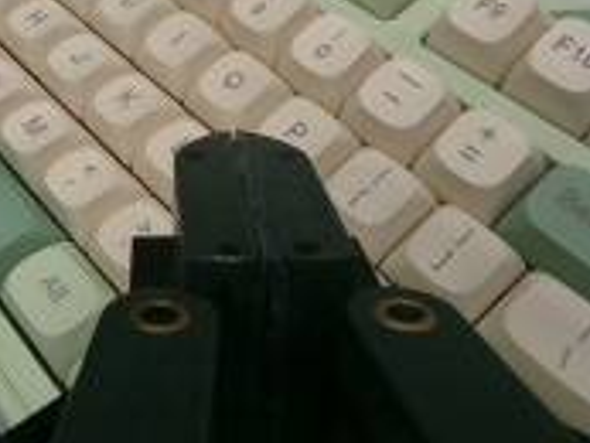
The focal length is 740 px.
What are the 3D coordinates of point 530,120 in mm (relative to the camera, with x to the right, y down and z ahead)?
(44, -20, 150)

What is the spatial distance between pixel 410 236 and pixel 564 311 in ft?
0.086

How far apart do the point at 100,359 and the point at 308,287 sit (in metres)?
0.022

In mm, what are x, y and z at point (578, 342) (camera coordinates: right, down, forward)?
(43, 18, 125)

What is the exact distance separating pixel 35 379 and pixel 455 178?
0.084 m

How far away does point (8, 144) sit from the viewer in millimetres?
152

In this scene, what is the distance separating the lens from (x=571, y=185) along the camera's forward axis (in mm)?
135

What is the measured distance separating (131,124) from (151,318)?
0.090 metres

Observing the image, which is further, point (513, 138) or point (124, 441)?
point (513, 138)

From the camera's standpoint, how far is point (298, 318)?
2.99 inches

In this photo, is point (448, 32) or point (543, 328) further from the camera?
point (448, 32)

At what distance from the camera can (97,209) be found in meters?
0.143

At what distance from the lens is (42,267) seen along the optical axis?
138 millimetres

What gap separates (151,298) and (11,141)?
0.095 metres

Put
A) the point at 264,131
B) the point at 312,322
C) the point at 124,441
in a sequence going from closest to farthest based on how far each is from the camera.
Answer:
the point at 124,441, the point at 312,322, the point at 264,131

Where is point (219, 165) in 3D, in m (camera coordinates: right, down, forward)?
(-0.009, -0.007, 0.088)

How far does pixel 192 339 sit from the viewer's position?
0.219 ft

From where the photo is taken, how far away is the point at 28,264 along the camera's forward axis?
5.42 inches

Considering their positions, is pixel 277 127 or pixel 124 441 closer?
pixel 124 441

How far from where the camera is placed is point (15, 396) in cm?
13.1

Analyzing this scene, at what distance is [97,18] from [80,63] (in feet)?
0.057

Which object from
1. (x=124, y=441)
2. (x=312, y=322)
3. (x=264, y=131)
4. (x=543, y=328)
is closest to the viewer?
(x=124, y=441)

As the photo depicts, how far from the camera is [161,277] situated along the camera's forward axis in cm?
8.1
